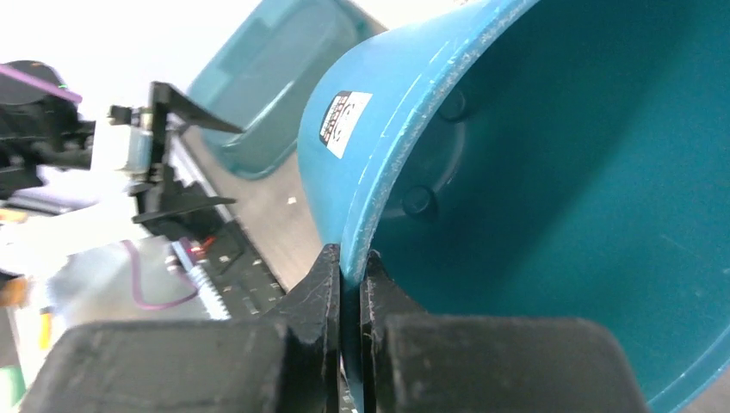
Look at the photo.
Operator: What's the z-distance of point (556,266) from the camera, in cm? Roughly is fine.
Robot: 20 cm
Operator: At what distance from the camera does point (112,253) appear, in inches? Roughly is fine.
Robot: 31 in
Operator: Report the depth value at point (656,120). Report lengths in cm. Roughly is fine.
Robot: 17 cm
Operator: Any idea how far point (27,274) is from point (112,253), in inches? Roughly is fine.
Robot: 10 in
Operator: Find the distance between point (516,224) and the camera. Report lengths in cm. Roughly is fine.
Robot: 22 cm
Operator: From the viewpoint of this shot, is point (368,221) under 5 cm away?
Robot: no
